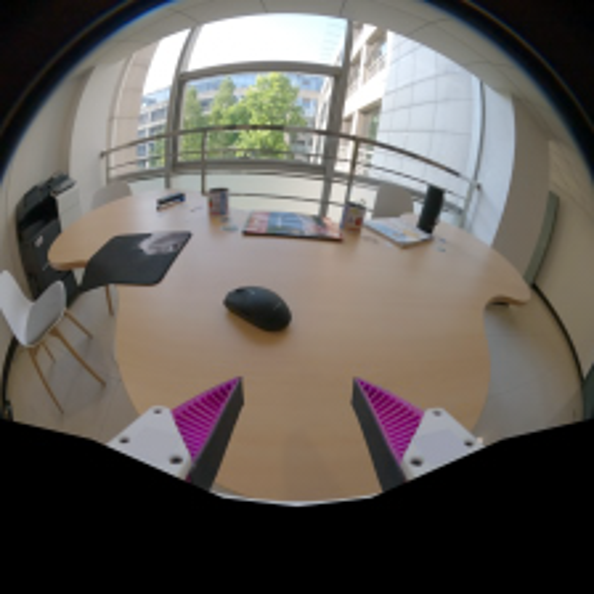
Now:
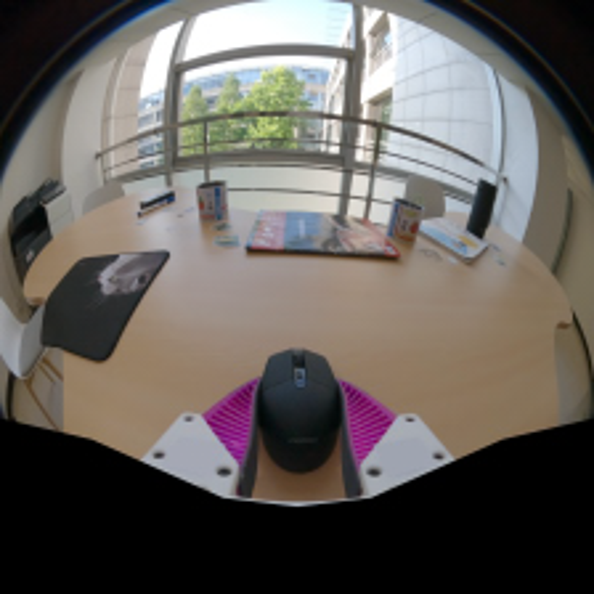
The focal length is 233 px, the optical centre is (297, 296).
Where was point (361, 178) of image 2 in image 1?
[339, 186]
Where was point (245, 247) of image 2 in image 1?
[241, 232]
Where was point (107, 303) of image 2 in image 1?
[151, 258]
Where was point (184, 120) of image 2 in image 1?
[185, 128]
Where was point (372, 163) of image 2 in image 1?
[350, 173]
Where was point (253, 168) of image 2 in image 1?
[244, 175]
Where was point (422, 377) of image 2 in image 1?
[340, 294]
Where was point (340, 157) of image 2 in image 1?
[322, 168]
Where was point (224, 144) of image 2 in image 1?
[219, 152]
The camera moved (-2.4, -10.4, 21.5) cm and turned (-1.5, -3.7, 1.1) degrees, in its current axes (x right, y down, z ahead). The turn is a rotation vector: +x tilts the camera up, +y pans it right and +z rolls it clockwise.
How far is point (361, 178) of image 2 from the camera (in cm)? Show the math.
In image 1: (339, 186)
Lens distortion: too large to triangulate
Estimated depth ≈ 160.8 cm
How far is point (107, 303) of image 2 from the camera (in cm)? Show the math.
In image 1: (151, 258)
Lens distortion: too large to triangulate
Estimated depth ≈ 25.7 cm
